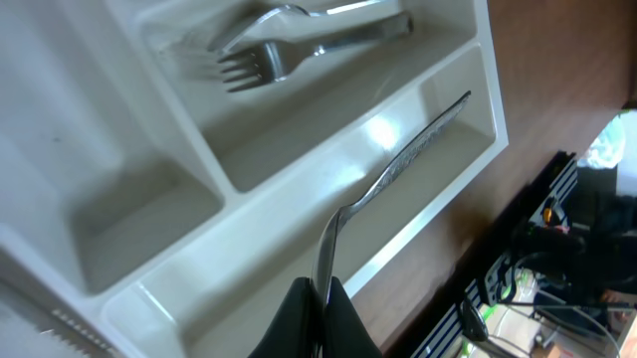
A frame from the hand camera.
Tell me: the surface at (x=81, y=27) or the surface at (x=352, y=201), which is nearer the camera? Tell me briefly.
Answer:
Should be the surface at (x=81, y=27).
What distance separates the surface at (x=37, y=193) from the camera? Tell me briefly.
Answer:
Somewhere near 16.3 centimetres.
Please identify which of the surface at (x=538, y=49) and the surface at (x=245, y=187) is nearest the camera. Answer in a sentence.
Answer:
That would be the surface at (x=245, y=187).
